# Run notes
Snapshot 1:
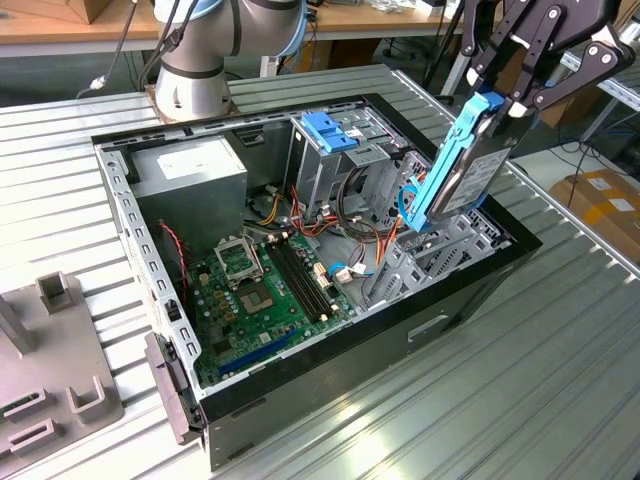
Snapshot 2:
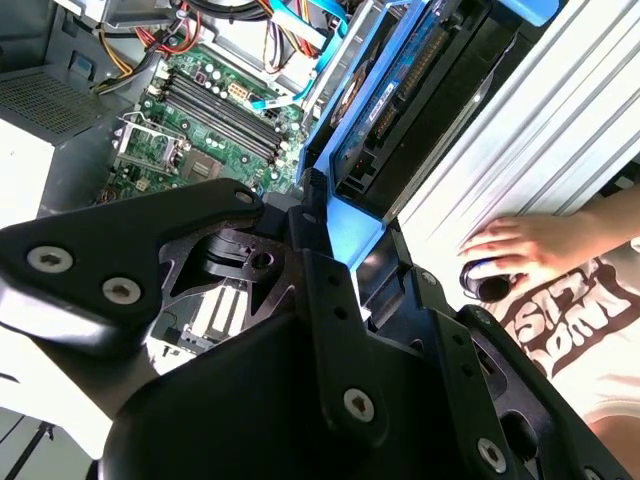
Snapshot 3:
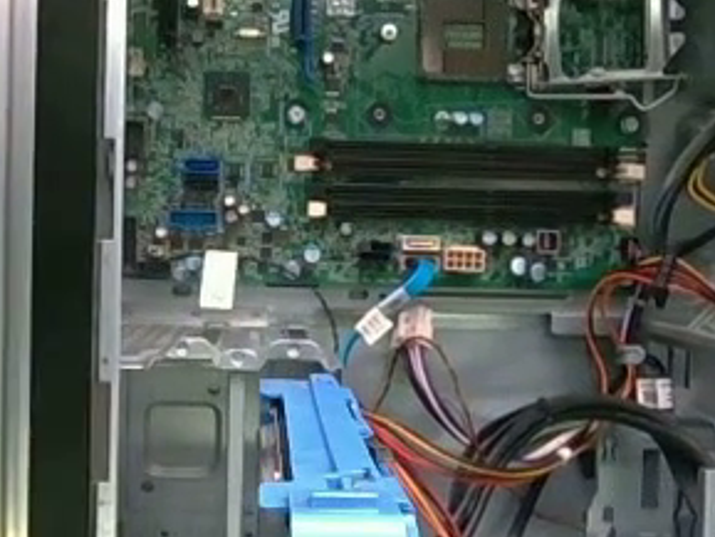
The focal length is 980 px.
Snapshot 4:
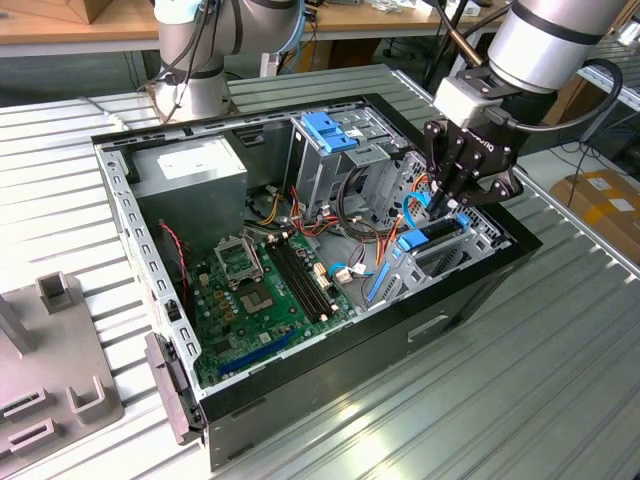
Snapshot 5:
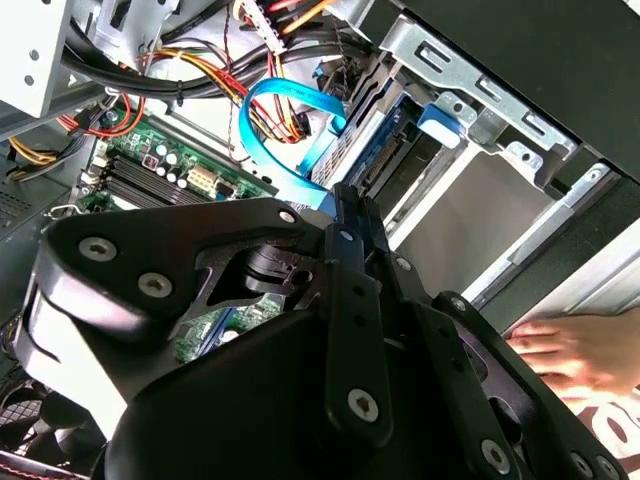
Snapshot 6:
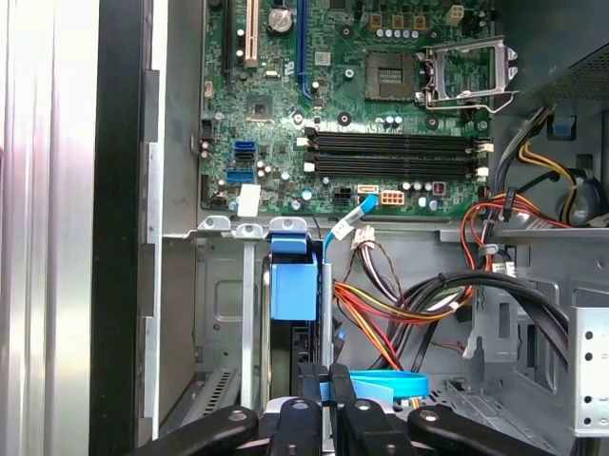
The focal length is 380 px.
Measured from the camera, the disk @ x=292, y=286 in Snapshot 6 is 17.6 centimetres away.
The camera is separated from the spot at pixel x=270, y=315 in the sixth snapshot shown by 17.5 centimetres.
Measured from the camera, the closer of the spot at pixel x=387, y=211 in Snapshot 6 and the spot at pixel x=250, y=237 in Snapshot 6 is the spot at pixel x=250, y=237 in Snapshot 6.
